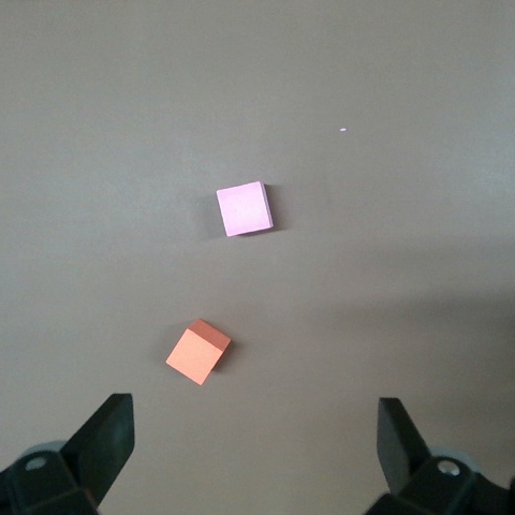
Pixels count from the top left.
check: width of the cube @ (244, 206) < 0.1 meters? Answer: Yes
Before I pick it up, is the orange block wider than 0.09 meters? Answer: No
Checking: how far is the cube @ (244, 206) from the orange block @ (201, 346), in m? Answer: Around 0.200 meters
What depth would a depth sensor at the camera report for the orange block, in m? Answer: Around 0.572 meters
